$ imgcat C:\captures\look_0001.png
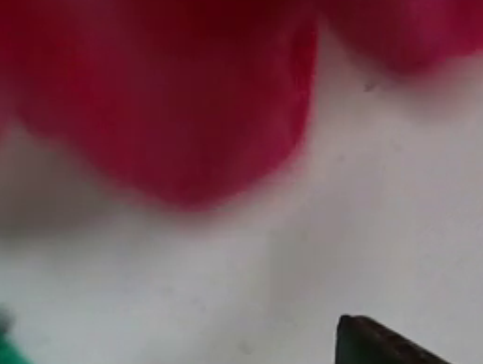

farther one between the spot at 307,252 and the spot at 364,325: the spot at 307,252
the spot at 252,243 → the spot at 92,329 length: 6 cm
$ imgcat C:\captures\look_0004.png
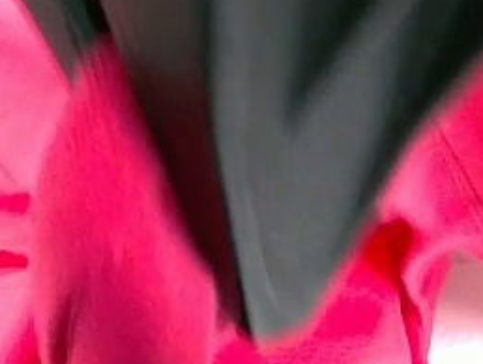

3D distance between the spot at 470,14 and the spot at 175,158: 4 cm
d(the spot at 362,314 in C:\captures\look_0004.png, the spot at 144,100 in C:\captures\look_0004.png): 16 cm
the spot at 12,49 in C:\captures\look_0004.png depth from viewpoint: 29 cm
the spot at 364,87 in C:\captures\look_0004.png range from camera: 8 cm
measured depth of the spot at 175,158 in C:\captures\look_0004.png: 7 cm
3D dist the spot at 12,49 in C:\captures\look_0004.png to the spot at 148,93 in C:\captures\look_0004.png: 24 cm
